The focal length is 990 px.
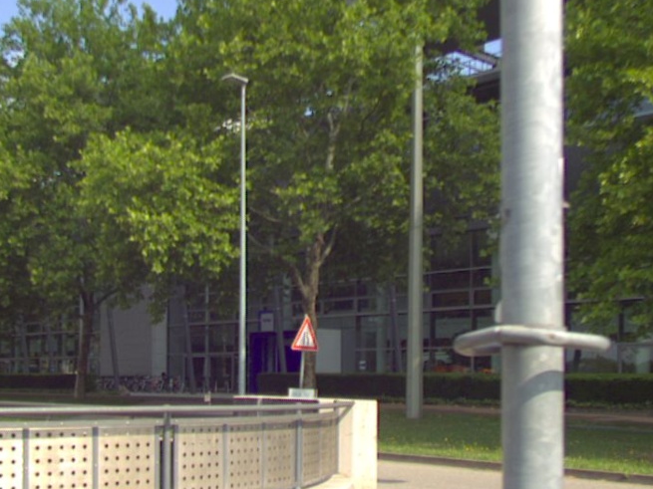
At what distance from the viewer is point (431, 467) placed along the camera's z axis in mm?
7744

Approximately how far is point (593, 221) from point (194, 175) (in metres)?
9.81

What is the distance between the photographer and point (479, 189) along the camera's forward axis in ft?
119

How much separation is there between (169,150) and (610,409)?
16153 millimetres

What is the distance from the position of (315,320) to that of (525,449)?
38687 millimetres

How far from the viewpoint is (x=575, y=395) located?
33911mm

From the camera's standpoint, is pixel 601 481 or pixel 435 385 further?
pixel 435 385

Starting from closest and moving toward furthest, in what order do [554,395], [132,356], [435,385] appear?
[554,395]
[435,385]
[132,356]

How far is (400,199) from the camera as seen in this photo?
3139 cm

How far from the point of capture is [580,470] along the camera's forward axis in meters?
17.7

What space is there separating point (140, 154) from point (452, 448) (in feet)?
73.3

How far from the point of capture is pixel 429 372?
4669 centimetres

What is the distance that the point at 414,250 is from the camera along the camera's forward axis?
3808 cm

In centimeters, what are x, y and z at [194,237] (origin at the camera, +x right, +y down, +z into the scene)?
(-333, -17, 2493)

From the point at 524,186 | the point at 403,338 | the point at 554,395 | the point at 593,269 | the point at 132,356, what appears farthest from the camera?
the point at 132,356

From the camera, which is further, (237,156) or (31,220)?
(31,220)

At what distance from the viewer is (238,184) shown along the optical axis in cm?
2612

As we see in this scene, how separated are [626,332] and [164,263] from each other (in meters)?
32.5

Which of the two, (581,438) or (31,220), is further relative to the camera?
(31,220)

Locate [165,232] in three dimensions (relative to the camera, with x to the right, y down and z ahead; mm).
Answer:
(-4476, -345, 27338)

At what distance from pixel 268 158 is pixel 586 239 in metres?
8.50

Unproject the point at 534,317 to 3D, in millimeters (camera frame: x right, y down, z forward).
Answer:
(11393, 4048, 57319)

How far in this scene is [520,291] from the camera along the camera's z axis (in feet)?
174
